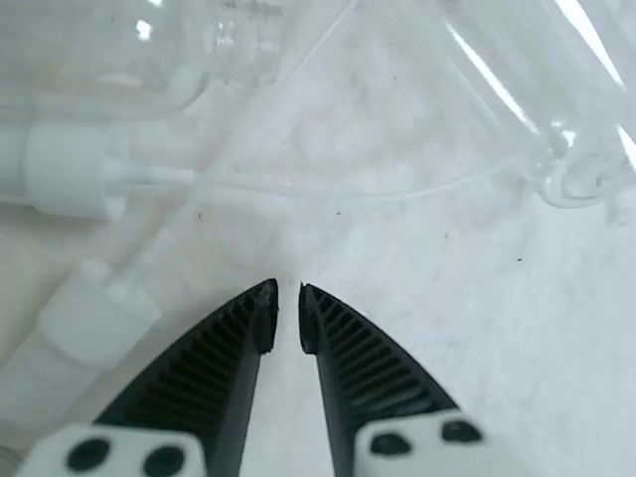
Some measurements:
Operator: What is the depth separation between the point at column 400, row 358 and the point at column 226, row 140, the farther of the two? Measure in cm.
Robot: 3.4
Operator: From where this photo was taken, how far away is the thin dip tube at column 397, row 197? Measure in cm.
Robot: 14.9
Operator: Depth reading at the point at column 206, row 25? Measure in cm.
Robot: 13.1
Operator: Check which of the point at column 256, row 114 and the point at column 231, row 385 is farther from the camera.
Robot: point at column 256, row 114
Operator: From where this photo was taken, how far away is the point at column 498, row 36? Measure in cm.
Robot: 15.4
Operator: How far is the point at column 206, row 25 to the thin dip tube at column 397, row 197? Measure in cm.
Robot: 7.8
